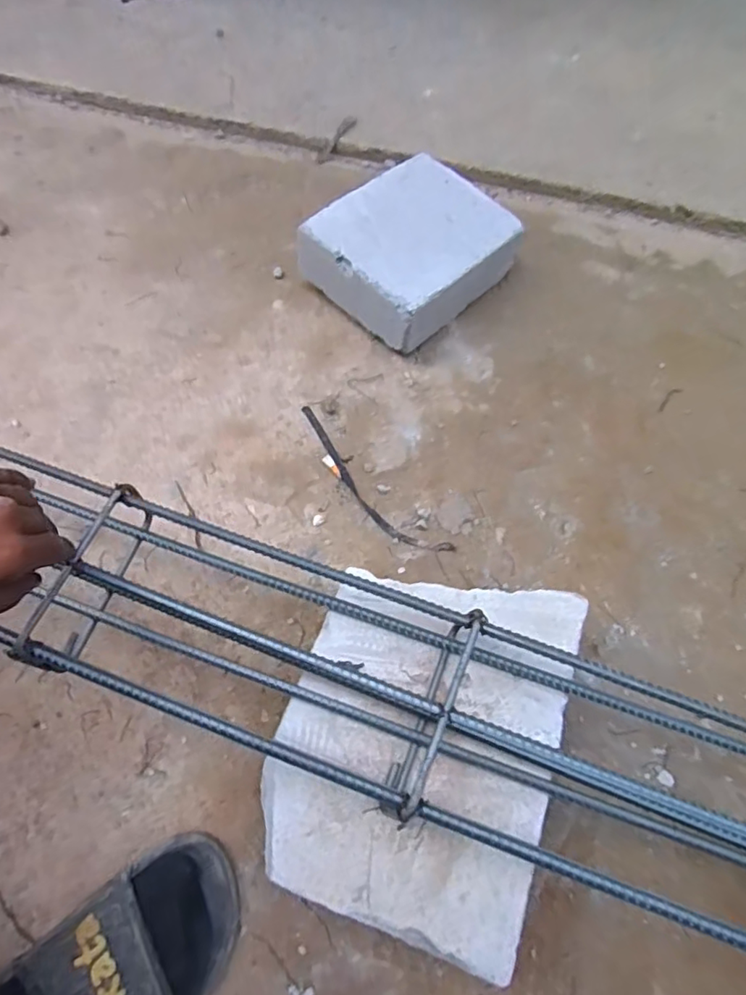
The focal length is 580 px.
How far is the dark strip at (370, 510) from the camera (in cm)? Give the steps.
Opposite edges: (301, 408), (451, 551)
Real size ≈ 21.6 cm
Apparent size = √((451 − 301)² + (551 − 408)²) = 207 px
Distance from the camera = focal length × real size / apparent size = 580 × 21.6 / 207 = 60.5 cm
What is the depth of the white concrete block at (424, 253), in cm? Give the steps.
Opposite edges: (338, 307), (481, 190)
Real size ≈ 21.4 cm
Apparent size = √((481 − 338)² + (307 − 190)²) = 185 px
Distance from the camera = focal length × real size / apparent size = 580 × 21.4 / 185 = 67.1 cm
